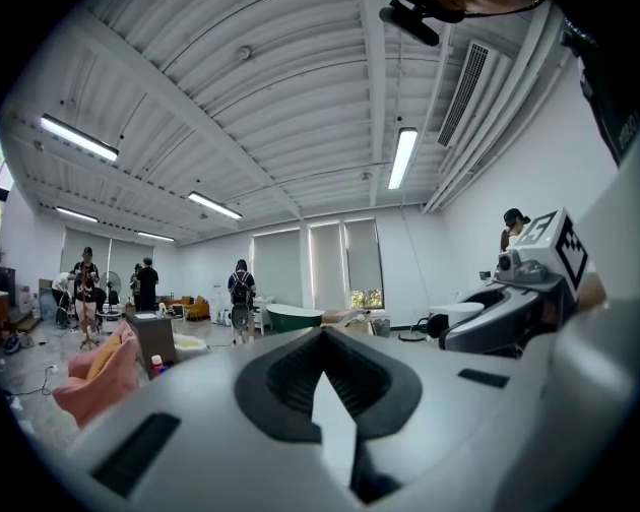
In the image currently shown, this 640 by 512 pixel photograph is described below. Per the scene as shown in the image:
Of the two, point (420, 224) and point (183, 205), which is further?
point (420, 224)

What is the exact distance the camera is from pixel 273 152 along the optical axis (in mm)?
1824

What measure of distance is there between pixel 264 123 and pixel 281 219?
8.288ft

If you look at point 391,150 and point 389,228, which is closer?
point 391,150

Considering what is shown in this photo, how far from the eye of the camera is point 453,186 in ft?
6.350

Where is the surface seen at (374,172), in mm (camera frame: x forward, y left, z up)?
(2048, -812, 1255)

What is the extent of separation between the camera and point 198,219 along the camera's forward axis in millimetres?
3531

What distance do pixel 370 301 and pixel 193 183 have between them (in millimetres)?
4320

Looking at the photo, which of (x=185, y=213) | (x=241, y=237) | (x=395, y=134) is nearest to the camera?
(x=395, y=134)

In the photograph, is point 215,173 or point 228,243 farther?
point 228,243

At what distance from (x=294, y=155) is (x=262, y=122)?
0.665m

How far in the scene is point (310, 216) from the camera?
11.886 feet

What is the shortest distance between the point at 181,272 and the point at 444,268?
8.438 m

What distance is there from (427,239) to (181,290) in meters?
8.184

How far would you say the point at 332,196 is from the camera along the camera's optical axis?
10.333ft

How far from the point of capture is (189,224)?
367.8cm

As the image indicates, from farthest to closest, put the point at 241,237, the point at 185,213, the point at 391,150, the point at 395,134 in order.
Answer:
the point at 241,237, the point at 185,213, the point at 391,150, the point at 395,134

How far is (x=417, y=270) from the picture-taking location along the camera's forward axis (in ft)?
10.017

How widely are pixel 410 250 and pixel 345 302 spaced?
6.264ft

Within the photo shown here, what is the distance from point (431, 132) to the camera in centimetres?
135.6

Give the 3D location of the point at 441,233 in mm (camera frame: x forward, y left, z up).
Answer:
(2941, -2771, 517)

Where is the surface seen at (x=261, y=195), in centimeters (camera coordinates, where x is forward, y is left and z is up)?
(289.3, 119.1, 123.2)

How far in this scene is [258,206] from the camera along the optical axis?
3345 mm
